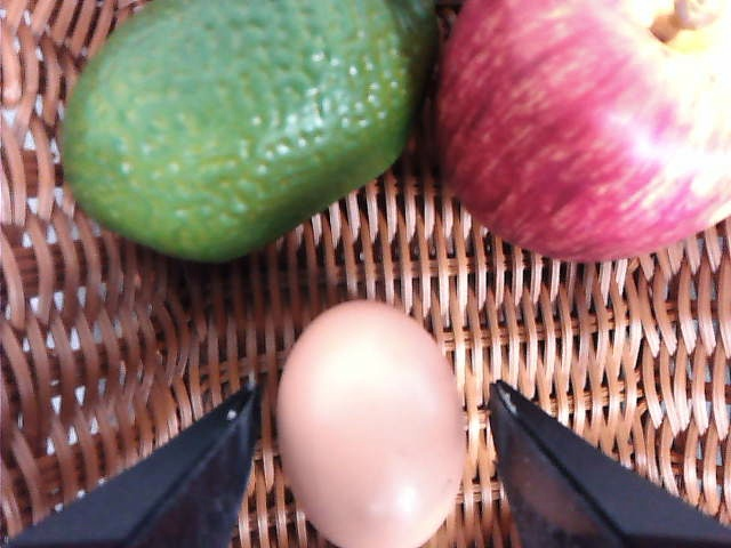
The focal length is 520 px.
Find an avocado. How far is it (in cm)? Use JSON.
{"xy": [240, 119], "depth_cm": 8.9}
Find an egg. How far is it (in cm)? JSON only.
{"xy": [368, 426], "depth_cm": 10.8}
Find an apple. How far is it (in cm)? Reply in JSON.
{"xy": [588, 119], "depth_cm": 8.1}
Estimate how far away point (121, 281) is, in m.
0.123
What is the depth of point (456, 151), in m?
0.104
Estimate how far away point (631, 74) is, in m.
0.078
